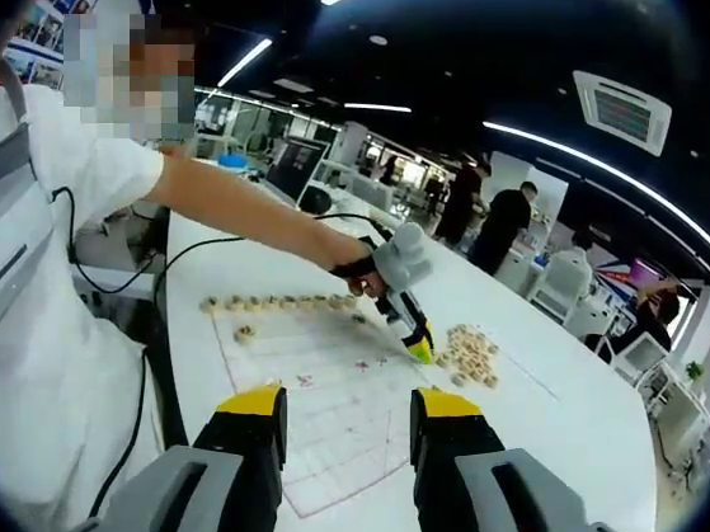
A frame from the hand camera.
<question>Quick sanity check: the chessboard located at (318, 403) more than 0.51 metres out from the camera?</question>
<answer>No.</answer>
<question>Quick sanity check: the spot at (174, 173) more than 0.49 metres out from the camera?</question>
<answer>No.</answer>
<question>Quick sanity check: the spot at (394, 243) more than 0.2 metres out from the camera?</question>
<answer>Yes.</answer>
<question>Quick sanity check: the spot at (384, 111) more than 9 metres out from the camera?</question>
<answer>No.</answer>
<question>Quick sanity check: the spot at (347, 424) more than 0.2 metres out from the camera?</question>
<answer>Yes.</answer>
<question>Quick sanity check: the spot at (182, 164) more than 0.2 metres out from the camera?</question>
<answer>Yes.</answer>
